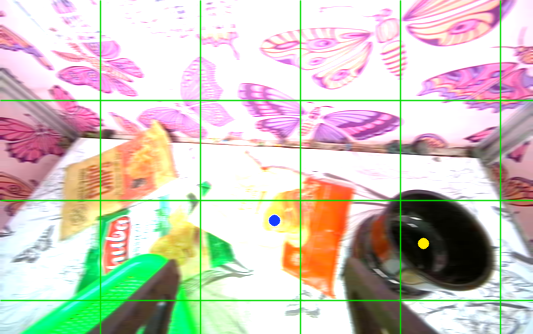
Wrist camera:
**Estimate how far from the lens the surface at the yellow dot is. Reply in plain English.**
The surface at the yellow dot sits 23 cm from the camera.

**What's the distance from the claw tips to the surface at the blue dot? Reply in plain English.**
From the end effector fingertips to the surface at the blue dot it is 29 cm.

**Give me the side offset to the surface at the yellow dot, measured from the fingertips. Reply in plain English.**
The left/right gap between the gripper fingers and the surface at the yellow dot measures 20 cm to the right.

